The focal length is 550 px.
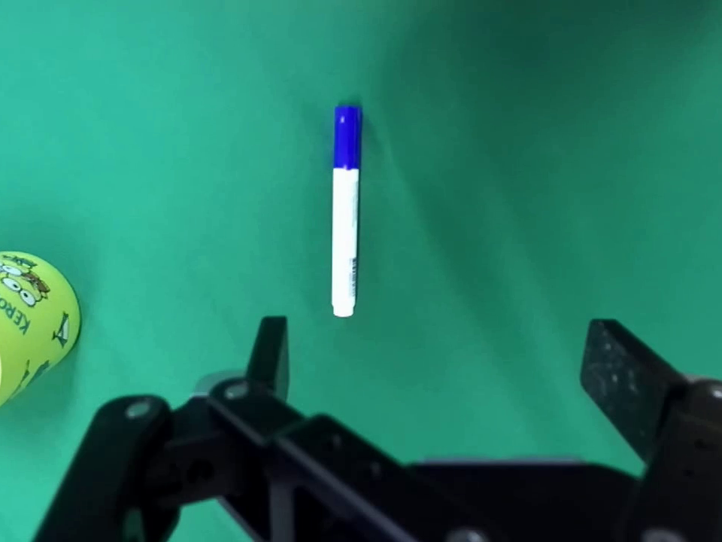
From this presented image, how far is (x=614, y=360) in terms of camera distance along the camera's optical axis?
147mm

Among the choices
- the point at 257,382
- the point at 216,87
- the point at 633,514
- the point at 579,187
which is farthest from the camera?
the point at 579,187

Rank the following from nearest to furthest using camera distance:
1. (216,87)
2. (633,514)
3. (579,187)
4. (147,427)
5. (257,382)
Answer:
(633,514) → (147,427) → (257,382) → (216,87) → (579,187)

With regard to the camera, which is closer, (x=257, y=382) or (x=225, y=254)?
(x=257, y=382)

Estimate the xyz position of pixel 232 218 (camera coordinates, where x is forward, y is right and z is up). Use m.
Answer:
(0.354, -0.083, 0.034)

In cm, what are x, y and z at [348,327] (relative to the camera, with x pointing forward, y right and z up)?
(37.2, -0.9, -3.8)

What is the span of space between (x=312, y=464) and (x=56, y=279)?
31.7 centimetres

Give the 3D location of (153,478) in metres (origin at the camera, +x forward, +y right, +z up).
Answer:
(0.100, -0.038, -0.038)

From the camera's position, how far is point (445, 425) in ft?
1.277

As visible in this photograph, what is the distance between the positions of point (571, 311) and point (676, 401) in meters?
0.266

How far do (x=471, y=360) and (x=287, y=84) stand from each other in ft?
0.715

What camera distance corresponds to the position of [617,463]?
1.317 ft

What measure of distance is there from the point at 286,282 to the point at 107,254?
118mm

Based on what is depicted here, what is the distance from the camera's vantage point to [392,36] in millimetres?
338

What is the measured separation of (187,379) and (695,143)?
14.41 inches

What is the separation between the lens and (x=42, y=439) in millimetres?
374

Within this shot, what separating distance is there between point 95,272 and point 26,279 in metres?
0.045

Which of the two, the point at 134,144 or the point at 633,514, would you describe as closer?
the point at 633,514

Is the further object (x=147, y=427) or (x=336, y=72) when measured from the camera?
(x=336, y=72)

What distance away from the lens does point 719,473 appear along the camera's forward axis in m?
0.088

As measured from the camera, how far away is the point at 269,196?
0.352 meters

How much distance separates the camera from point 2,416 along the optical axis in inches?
14.51

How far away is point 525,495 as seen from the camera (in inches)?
3.53
